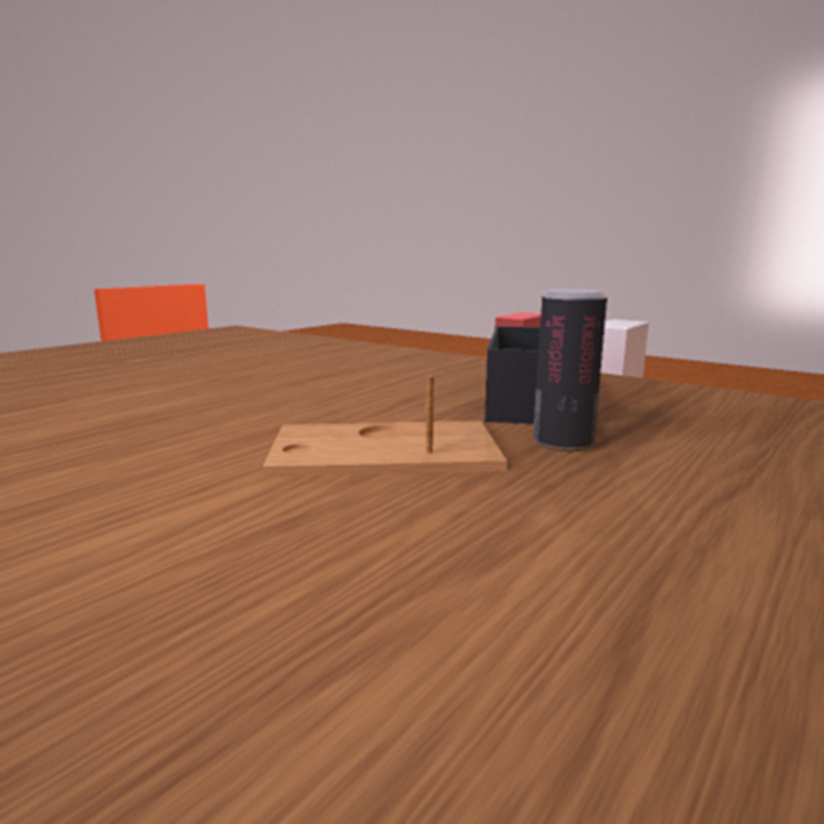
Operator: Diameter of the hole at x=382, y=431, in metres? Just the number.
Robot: 0.043
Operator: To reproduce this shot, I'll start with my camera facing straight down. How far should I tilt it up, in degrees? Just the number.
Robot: 74
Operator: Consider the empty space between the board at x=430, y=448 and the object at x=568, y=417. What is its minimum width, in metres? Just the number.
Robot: 0.039
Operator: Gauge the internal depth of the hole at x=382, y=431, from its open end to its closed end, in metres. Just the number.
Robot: 0.006
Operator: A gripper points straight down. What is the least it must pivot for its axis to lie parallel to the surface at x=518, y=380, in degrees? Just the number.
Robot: 0
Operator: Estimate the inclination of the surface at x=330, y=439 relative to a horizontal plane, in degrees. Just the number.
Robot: 0
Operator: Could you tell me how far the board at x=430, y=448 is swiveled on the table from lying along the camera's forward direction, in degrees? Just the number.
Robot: 86
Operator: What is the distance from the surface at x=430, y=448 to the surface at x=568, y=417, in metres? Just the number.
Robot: 0.120
